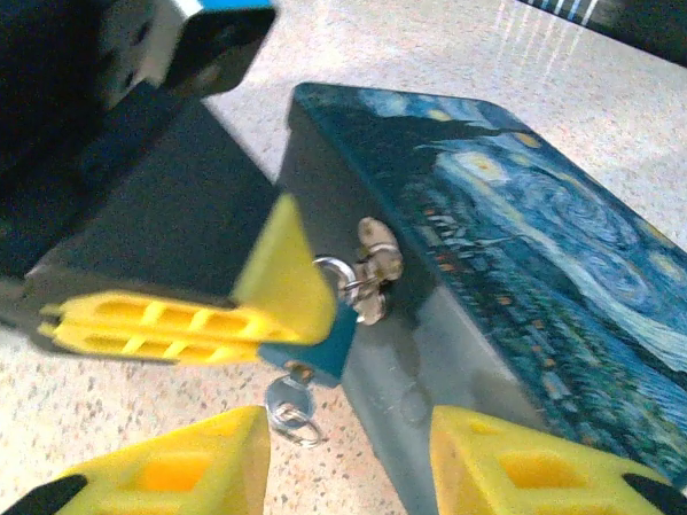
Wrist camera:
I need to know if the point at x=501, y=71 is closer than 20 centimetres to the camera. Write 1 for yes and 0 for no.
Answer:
0
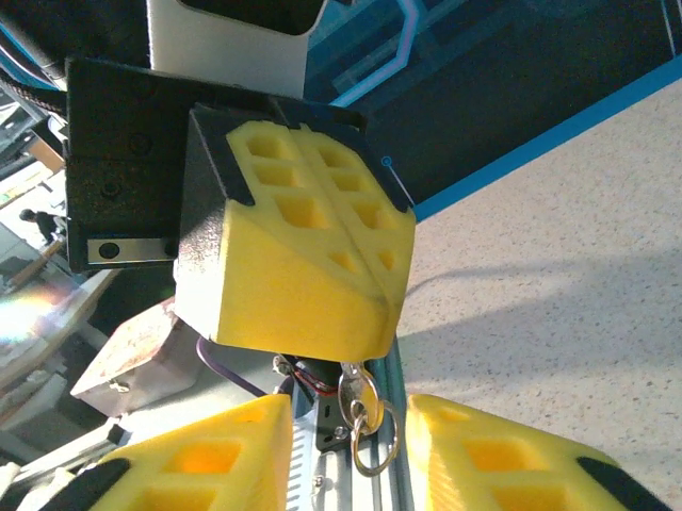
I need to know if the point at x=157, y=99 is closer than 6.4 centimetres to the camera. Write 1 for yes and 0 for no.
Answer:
0
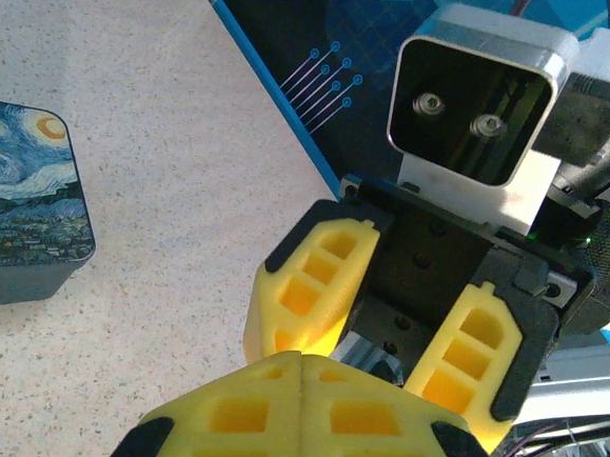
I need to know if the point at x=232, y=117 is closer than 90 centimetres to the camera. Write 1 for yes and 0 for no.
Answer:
1
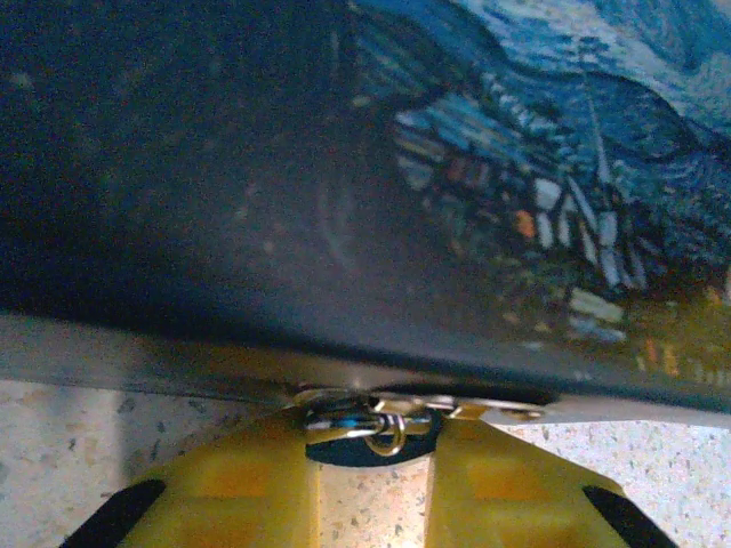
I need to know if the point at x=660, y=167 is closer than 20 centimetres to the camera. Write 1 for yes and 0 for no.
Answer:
1
